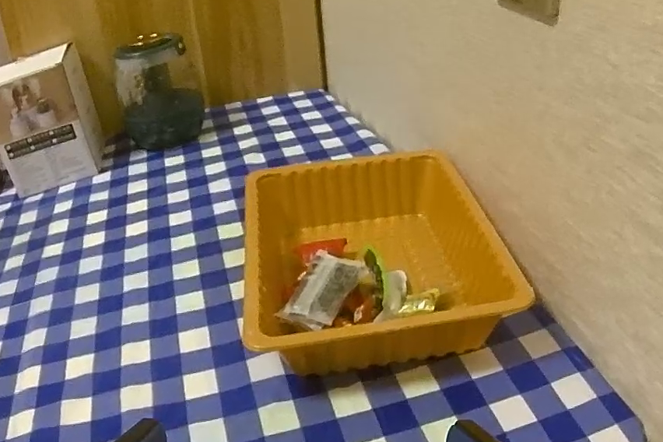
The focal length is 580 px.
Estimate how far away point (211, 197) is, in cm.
71.4
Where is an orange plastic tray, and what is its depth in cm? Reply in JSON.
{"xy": [488, 235], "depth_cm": 47.5}
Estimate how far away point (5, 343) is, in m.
0.541
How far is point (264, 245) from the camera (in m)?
0.523
